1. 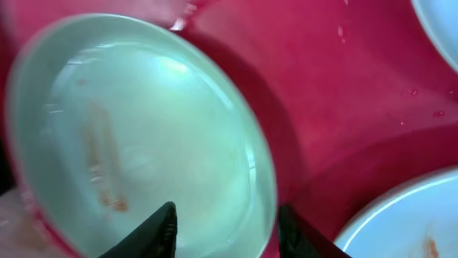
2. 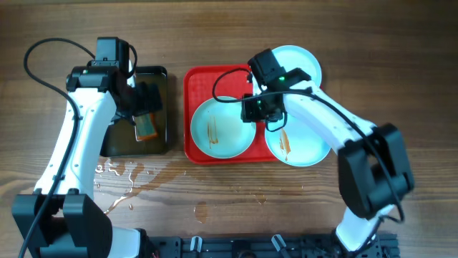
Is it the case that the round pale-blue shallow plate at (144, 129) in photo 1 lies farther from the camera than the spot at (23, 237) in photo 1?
No
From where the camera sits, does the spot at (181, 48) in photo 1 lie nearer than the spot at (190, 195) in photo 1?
Yes
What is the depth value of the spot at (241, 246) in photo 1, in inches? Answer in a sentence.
By my estimate, the spot at (241, 246) in photo 1 is 6.0 inches from the camera.
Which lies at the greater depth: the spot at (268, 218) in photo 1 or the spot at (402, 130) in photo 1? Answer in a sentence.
Between the spot at (268, 218) in photo 1 and the spot at (402, 130) in photo 1, the one lying at greater depth is the spot at (268, 218) in photo 1.
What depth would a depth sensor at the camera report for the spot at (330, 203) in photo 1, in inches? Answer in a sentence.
The estimated depth of the spot at (330, 203) in photo 1 from the camera is 5.2 inches.
